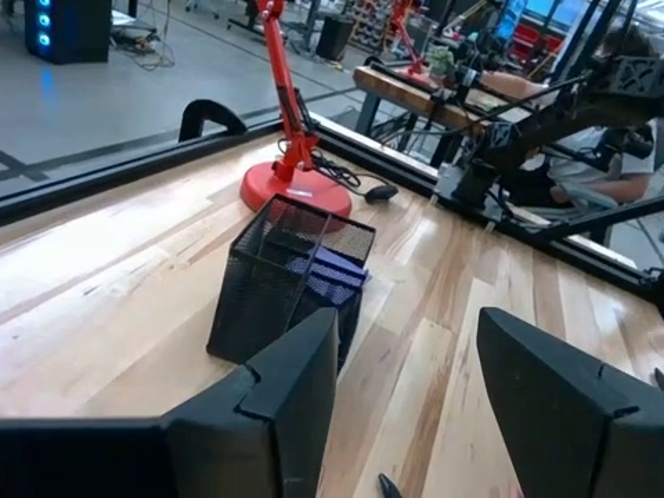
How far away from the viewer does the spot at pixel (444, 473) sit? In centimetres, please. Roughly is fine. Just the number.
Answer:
32
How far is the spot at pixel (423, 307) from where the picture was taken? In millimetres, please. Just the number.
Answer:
496
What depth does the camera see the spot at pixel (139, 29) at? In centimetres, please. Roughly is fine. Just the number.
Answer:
378
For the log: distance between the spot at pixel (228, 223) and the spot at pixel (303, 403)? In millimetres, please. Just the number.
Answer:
467
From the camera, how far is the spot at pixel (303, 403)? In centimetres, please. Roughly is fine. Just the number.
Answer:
7
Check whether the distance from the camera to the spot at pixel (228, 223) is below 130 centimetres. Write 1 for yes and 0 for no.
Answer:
1
